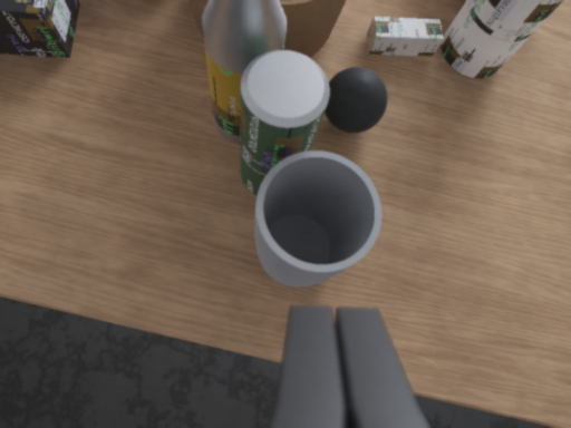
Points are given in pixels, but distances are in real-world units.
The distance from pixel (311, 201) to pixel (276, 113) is 10.8cm.
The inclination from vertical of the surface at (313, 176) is 1°.
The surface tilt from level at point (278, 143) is 90°.
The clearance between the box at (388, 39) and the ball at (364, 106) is 4.9cm.
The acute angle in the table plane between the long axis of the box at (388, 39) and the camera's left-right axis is 3°.
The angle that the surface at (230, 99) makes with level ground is 90°.
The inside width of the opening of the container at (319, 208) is 6.8cm.
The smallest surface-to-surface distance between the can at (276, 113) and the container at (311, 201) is 0.7cm.
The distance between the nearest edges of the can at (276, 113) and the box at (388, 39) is 13.8cm.
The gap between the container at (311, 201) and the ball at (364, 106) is 7.3cm.
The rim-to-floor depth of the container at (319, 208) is 10.6cm.
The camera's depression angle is 72°.
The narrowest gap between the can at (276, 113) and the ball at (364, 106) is 3.9cm.
